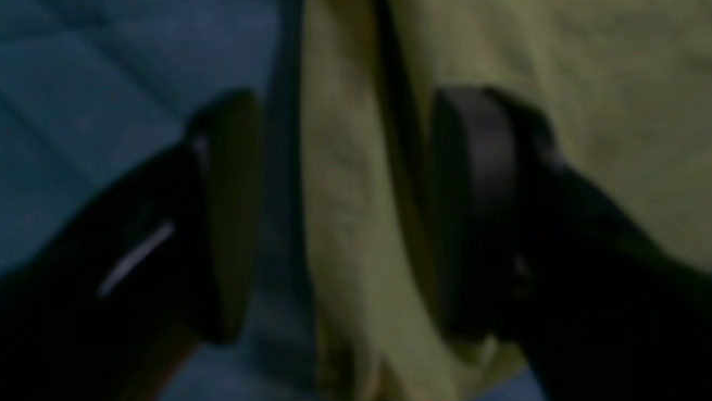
1. The bare blue table located at (39, 7) — depth?
I'd say 20.3 centimetres.
2. Kindly provide the distance between the surface at (246, 368) and the bare blue table located at (39, 7).
Around 14.4 centimetres, point to point.
3. I'd like the distance from the camera to the surface at (598, 50).
The surface at (598, 50) sits about 20.5 centimetres away.
